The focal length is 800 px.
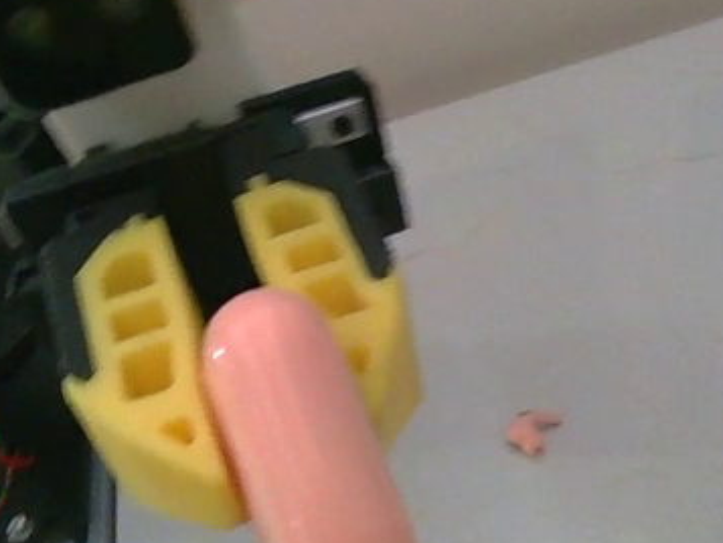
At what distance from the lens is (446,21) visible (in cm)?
75.6

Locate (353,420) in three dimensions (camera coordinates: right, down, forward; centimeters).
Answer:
(-0.1, 2.4, 12.6)

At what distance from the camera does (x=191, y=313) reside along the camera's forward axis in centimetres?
16.2

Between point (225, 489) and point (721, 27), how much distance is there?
2.393ft

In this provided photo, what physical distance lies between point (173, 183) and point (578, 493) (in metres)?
0.288

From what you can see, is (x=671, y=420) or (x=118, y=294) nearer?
(x=118, y=294)

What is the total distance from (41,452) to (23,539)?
0.060 metres

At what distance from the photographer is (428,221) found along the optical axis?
59.8cm

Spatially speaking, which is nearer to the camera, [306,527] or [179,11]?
[306,527]

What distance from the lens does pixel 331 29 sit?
73.6 cm

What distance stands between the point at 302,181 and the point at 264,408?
65 millimetres

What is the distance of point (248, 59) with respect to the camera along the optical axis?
201mm

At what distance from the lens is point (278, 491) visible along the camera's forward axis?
121 millimetres

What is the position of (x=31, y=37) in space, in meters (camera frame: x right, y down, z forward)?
(-0.063, -0.045, 0.156)

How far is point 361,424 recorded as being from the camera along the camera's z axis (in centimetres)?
12.7

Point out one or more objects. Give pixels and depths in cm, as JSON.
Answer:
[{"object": "case", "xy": [312, 454], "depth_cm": 12.1}, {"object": "earbud", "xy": [531, 428], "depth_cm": 42.1}]

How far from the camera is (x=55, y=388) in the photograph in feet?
1.563

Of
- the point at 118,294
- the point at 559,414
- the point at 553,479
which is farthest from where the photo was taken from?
the point at 559,414
